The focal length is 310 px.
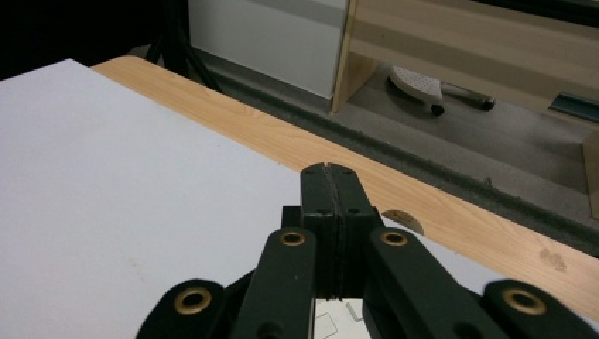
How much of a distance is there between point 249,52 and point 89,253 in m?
1.527

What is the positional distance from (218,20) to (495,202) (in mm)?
1577

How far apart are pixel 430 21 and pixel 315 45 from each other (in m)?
0.490

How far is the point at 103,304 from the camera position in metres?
0.226

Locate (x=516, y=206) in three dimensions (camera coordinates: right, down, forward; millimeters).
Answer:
(910, 158, 1276)

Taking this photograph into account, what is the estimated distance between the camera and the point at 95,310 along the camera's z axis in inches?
8.76

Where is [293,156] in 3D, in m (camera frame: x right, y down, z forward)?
(-0.008, -0.017, 0.396)

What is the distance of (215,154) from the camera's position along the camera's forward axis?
35.4 centimetres

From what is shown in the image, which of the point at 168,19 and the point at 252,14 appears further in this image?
the point at 252,14

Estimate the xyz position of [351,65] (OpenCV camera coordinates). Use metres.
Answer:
(0.252, -0.501, 1.484)

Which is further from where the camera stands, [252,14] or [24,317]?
[252,14]

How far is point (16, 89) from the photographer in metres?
0.415

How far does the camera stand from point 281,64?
1555 millimetres

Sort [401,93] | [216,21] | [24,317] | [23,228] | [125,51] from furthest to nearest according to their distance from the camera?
[401,93], [216,21], [125,51], [23,228], [24,317]

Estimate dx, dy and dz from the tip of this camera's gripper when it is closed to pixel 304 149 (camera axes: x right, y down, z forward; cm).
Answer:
(-0.2, -3.3, 29.5)

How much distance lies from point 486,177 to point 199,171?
1.381m

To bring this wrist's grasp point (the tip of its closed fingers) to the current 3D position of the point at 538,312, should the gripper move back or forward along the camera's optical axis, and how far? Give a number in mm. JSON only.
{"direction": "back", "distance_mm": 60}

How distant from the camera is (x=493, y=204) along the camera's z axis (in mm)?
1279

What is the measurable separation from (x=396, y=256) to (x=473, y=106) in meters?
2.028

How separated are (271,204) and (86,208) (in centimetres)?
17.3

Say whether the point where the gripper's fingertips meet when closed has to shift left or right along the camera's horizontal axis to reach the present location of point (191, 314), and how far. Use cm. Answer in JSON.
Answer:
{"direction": "left", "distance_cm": 2.7}

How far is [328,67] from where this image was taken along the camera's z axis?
1.435 m

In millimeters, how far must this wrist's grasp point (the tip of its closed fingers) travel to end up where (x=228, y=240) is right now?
186

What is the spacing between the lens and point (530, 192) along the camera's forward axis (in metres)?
1.300

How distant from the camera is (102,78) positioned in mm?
453

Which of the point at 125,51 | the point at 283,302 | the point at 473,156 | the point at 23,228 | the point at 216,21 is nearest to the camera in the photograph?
the point at 283,302
